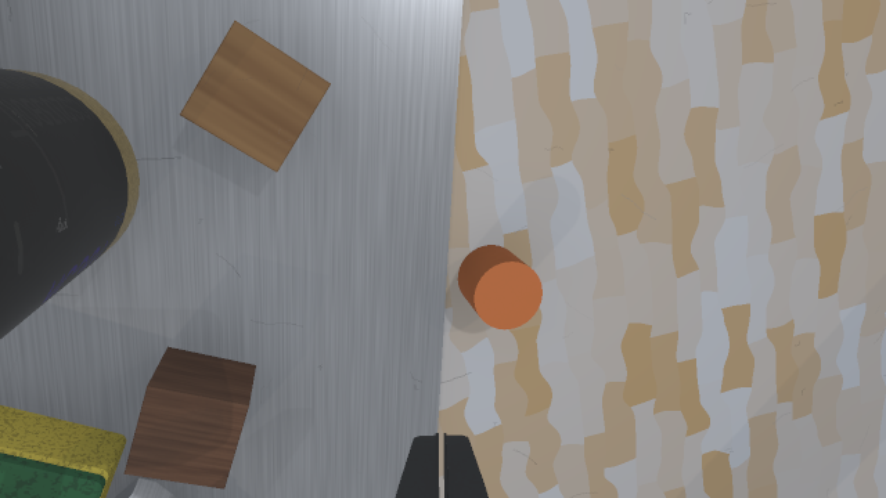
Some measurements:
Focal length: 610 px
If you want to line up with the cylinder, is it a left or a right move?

Right.

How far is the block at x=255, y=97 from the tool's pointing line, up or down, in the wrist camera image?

Up by 2.7 inches.

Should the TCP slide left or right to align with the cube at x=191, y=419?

Left.

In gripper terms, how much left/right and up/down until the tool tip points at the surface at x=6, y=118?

Left by 3.8 inches / up by 2.6 inches.

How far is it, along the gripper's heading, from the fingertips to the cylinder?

4.0 inches.

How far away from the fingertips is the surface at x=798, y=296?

9.2 inches.

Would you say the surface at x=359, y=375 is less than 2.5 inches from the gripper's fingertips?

No.

